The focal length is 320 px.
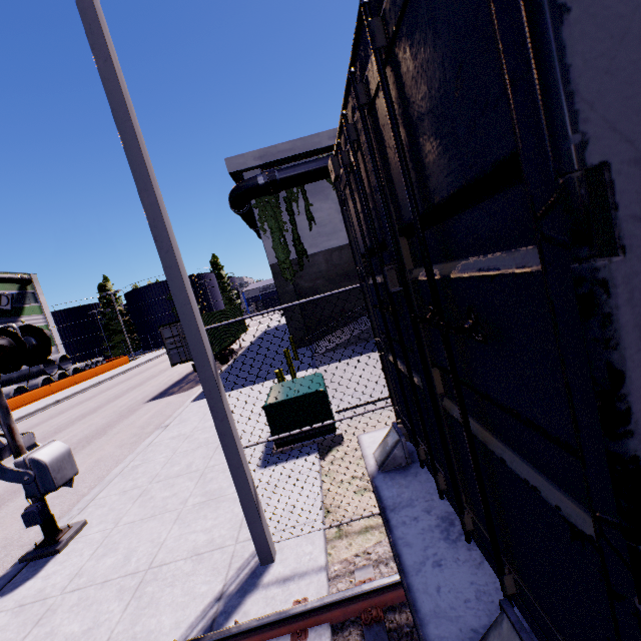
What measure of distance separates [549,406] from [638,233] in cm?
48

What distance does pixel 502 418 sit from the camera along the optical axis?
3.85 feet

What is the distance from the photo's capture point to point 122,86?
3381mm

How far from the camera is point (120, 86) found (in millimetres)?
3342

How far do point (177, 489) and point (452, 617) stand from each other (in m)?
6.28

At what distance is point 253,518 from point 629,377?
423 centimetres

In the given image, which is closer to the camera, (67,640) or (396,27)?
(396,27)

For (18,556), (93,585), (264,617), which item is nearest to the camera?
(264,617)

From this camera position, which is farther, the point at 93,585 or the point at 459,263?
the point at 93,585

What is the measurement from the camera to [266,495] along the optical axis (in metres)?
5.34

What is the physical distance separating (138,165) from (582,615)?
446 cm

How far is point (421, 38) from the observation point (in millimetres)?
952

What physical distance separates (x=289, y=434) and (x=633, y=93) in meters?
4.11

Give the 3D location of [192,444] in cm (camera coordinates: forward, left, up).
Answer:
(845, 336, -326)

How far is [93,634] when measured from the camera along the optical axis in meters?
3.64

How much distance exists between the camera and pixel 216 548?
4445 mm

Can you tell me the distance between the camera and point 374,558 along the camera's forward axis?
374cm

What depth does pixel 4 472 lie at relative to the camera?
5.13 metres

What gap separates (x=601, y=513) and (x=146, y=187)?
4.14m

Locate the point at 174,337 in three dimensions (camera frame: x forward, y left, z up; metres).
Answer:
(17.83, 8.11, -0.92)

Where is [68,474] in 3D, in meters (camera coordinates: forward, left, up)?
(5.57, 4.38, -2.67)

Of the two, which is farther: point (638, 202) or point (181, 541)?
point (181, 541)

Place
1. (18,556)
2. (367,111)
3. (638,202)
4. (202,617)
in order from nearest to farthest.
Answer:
1. (638,202)
2. (367,111)
3. (202,617)
4. (18,556)
